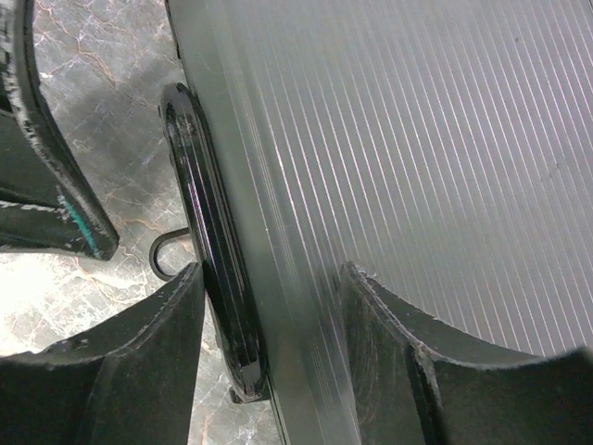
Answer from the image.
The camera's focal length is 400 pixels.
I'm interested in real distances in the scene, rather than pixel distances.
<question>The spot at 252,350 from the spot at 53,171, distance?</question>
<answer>105 mm</answer>
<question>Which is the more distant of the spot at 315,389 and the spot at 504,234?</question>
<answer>the spot at 504,234</answer>
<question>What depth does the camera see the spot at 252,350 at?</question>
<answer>148 mm</answer>
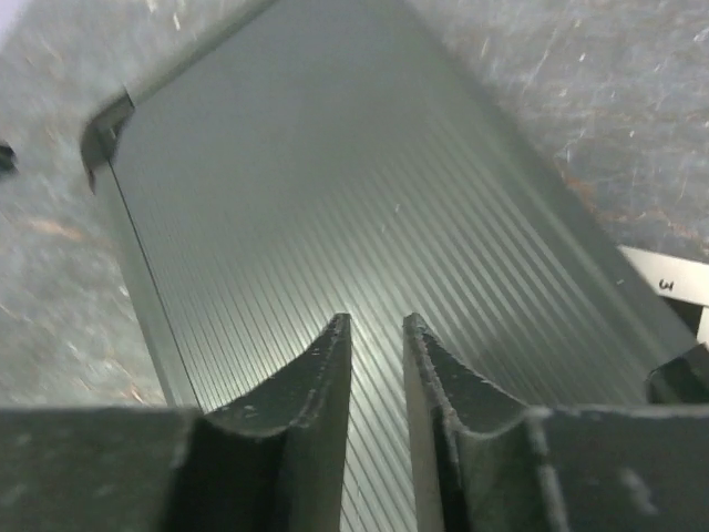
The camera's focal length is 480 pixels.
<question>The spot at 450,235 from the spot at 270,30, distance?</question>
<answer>159 mm</answer>
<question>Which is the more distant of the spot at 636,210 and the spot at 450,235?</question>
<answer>the spot at 636,210</answer>
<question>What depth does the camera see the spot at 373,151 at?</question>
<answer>224 mm</answer>
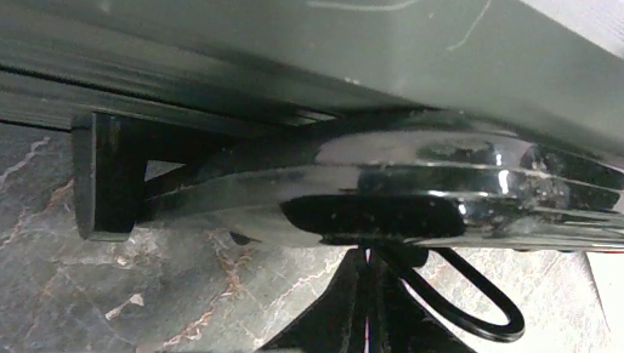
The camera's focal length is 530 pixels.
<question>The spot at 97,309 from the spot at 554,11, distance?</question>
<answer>113 mm</answer>
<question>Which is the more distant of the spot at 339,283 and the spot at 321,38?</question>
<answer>the spot at 339,283</answer>
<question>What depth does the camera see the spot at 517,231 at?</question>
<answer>65 mm</answer>
